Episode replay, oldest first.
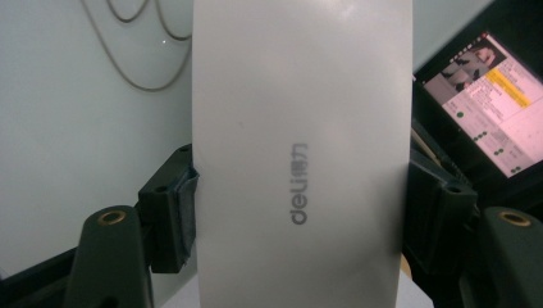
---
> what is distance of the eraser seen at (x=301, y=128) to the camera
0.082 m
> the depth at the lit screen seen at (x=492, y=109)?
1.222 m
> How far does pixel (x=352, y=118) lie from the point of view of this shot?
0.081 m
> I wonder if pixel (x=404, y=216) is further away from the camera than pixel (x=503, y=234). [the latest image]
yes
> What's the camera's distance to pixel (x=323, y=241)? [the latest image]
0.085 m
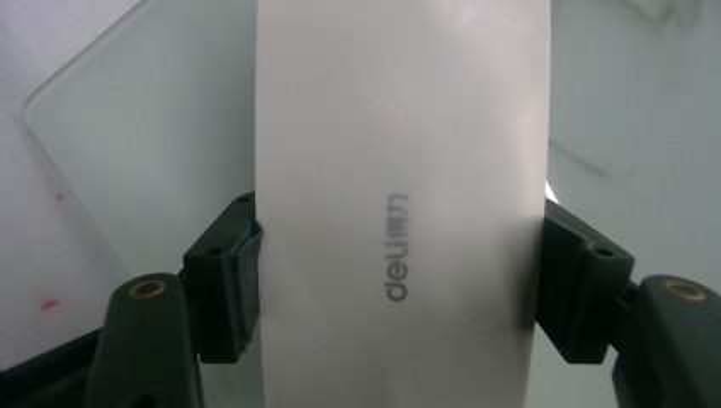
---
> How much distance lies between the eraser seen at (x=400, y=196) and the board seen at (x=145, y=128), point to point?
0.083 m
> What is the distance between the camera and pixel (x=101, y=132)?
0.115 m
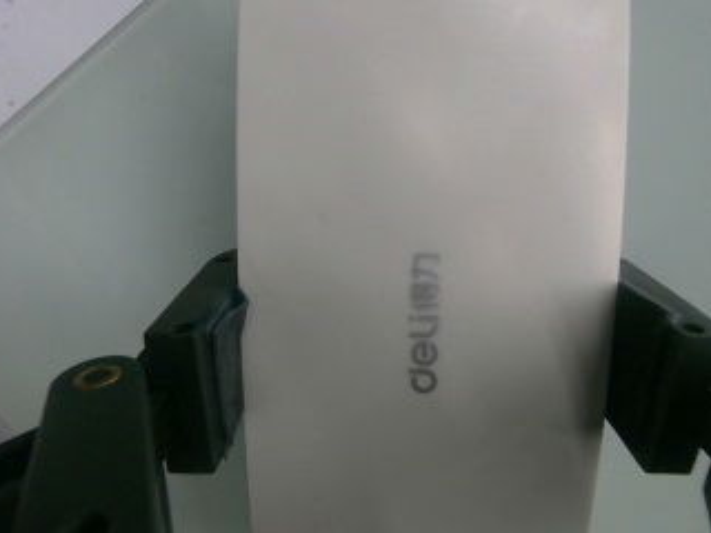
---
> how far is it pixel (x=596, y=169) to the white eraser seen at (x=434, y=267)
0.031 m
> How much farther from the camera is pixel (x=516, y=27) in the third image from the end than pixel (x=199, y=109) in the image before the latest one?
1.031 m
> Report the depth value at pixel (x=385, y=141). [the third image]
0.080 m
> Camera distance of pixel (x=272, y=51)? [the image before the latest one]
0.079 m
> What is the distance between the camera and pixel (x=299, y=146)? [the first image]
0.082 m
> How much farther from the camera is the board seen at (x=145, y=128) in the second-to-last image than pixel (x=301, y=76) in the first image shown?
0.032 m
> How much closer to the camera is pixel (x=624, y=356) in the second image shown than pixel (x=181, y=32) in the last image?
0.034 m
